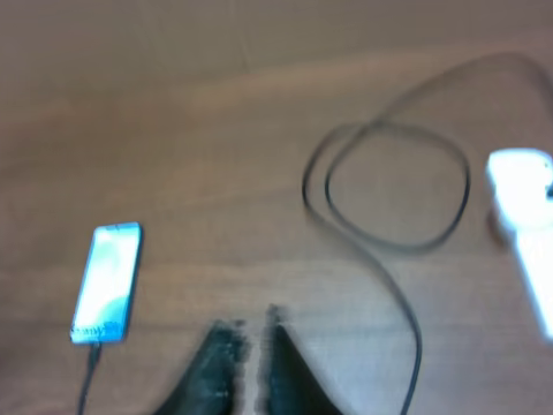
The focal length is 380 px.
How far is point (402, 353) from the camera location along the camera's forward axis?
0.38 metres

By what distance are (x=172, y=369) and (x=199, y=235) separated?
16.8 centimetres

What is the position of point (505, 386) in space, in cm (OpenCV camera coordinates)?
(20.9, 16.4, 35.2)

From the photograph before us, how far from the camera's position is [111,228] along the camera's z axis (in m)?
0.52

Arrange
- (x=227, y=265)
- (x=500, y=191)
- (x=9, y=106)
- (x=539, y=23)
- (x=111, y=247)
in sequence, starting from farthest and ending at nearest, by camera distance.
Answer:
(x=9, y=106)
(x=539, y=23)
(x=111, y=247)
(x=227, y=265)
(x=500, y=191)

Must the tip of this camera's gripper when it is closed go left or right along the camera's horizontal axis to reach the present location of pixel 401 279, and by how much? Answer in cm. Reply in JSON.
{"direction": "right", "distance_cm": 14.3}

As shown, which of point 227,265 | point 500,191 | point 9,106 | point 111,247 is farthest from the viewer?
point 9,106

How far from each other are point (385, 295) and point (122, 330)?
311 mm

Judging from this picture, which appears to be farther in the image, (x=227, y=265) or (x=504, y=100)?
(x=504, y=100)

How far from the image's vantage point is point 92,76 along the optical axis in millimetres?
694

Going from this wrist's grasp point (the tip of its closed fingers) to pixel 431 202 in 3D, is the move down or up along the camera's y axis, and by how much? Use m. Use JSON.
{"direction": "up", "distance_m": 0.041}

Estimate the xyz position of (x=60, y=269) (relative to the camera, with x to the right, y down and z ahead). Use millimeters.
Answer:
(-308, 88, 514)

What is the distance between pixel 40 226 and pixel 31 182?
108 millimetres

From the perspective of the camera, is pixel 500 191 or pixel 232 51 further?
pixel 232 51

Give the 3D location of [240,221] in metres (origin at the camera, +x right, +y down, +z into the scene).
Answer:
(-0.049, 0.019, 0.500)

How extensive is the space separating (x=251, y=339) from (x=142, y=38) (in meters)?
0.53

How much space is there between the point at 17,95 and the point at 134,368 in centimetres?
64.5

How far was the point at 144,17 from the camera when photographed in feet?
1.95

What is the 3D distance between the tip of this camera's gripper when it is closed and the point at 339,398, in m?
0.32

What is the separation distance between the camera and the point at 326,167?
20.45 inches

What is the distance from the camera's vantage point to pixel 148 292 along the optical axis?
46.9 cm

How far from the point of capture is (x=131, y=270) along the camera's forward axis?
0.48 meters

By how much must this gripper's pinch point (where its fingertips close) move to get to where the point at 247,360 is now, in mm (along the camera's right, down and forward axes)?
(-27, 131, 310)

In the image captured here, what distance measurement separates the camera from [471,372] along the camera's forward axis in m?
0.36

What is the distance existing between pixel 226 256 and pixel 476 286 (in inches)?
11.18

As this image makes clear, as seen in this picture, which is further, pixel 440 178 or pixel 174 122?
pixel 174 122

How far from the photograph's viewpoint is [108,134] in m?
0.65
